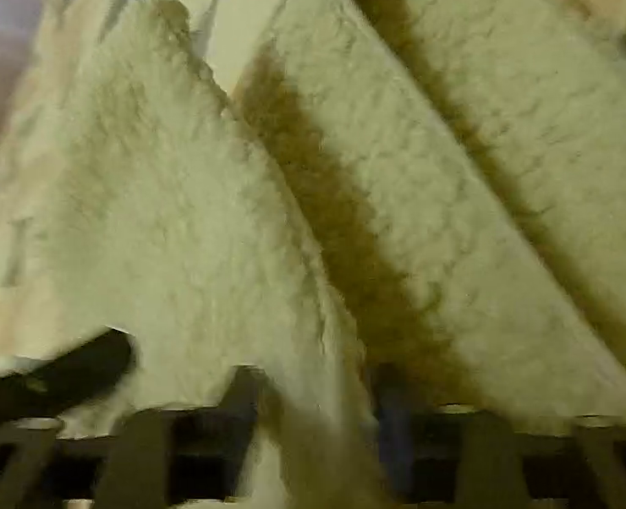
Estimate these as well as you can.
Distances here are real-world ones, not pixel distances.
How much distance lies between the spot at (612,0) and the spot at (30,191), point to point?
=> 877 mm
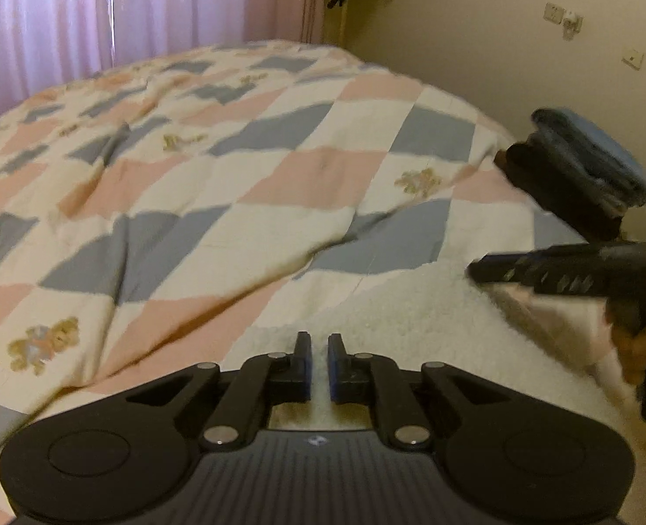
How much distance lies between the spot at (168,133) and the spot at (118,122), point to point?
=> 133 mm
